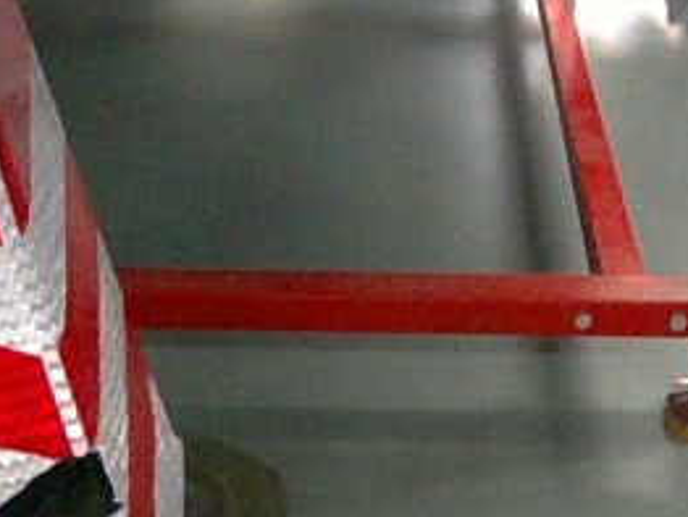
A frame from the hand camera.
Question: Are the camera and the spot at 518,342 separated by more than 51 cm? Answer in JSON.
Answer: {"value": true}

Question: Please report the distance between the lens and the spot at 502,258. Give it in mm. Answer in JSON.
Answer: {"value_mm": 1210}

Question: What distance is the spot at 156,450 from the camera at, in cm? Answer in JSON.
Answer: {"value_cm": 73.1}

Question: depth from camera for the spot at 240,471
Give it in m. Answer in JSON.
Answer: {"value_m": 0.885}

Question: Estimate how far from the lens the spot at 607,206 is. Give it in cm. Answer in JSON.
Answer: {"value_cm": 101.9}

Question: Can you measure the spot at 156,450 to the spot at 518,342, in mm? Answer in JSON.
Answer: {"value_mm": 465}

